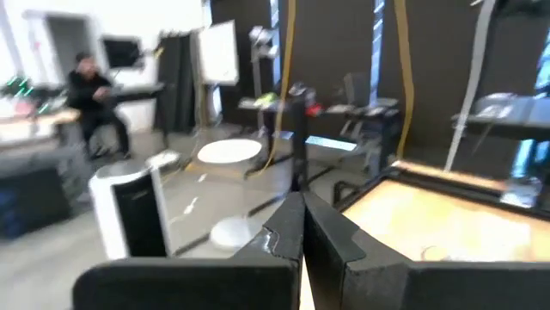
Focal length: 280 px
Need depth of the surface at x=395, y=130 from the camera.
1. 2.94 m
2. 4.76 m
Answer: 1.
the depth at the tall black-and-silver cylinder at x=129, y=207?
1. 1.26 m
2. 0.44 m
3. 0.74 m
Answer: 3.
The surface at x=294, y=14 or the surface at x=522, y=114: which one is farther away from the camera?
1. the surface at x=522, y=114
2. the surface at x=294, y=14
Answer: 2.
